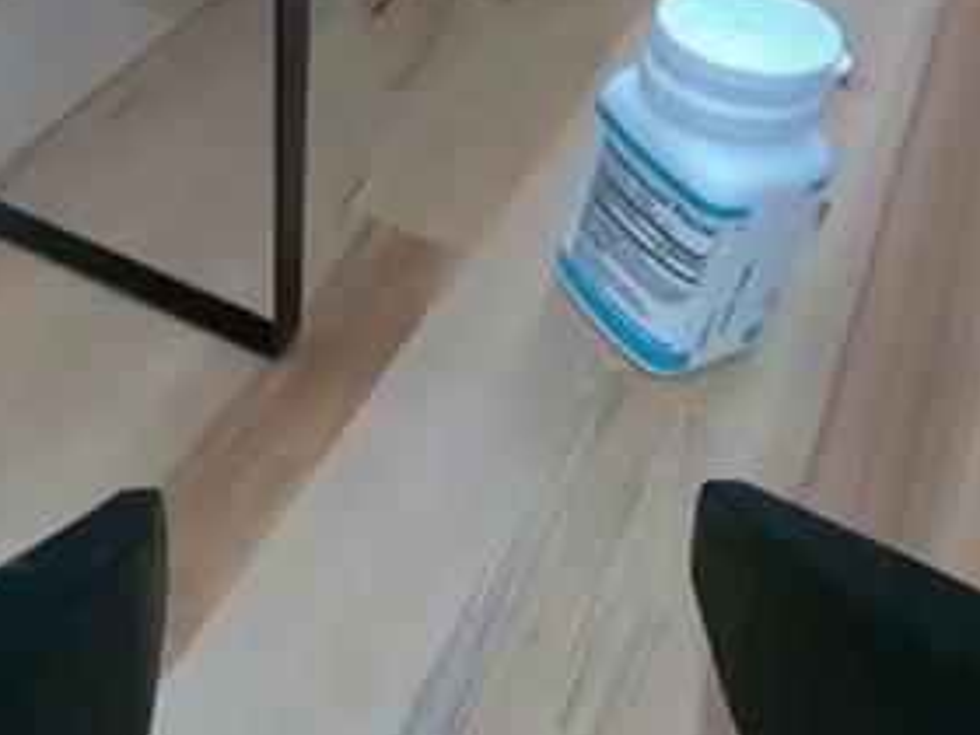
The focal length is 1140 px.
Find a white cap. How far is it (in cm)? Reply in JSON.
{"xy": [747, 61], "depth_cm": 23.0}
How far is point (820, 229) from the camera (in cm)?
32.5
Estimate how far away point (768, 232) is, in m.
0.252
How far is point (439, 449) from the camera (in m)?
0.262
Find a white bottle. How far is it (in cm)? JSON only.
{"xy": [715, 159], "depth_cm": 24.1}
